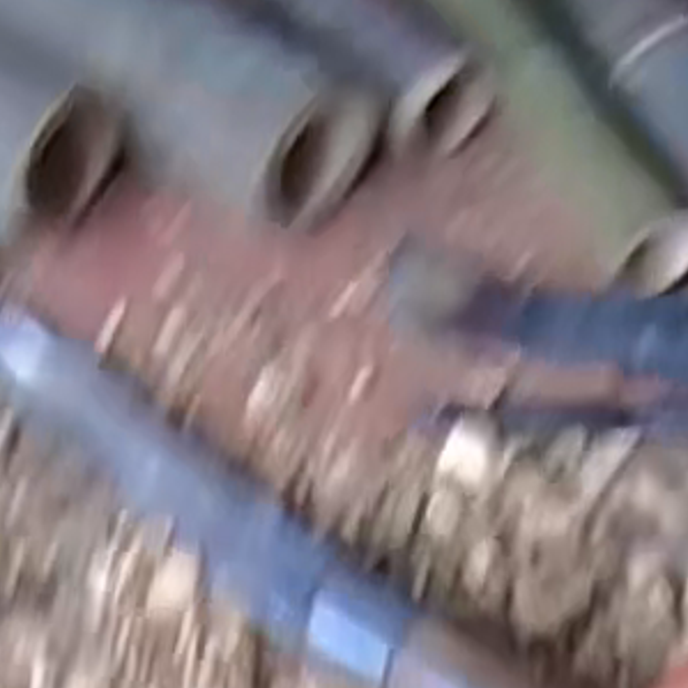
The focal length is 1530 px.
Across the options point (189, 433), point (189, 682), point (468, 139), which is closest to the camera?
point (189, 682)

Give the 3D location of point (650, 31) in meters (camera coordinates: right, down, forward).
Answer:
(0.141, -0.145, 0.715)

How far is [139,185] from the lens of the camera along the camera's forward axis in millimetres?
704

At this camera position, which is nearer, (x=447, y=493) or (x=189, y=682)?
(x=189, y=682)

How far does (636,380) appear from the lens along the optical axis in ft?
2.098

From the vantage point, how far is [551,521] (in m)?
0.617

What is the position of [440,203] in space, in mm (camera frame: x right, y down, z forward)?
(44, -65, 713)

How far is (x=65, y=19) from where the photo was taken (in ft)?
2.284

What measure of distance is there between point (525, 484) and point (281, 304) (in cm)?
14.2

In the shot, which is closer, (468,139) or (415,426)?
(415,426)

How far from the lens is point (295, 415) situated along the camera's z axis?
2.102ft

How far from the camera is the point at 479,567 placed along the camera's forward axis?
60.2 cm

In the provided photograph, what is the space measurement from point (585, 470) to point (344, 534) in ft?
0.342

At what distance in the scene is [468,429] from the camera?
0.634 m

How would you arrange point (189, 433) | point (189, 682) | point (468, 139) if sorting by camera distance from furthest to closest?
point (468, 139) > point (189, 433) > point (189, 682)

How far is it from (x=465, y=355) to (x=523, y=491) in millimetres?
64

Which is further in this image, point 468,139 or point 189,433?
point 468,139

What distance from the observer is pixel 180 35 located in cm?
68.5

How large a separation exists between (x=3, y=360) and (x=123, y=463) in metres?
0.087

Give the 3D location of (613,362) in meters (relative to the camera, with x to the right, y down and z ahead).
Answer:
(0.109, 0.007, 0.638)

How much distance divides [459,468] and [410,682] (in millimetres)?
108

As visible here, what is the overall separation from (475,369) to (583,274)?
83 millimetres

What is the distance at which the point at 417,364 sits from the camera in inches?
25.72
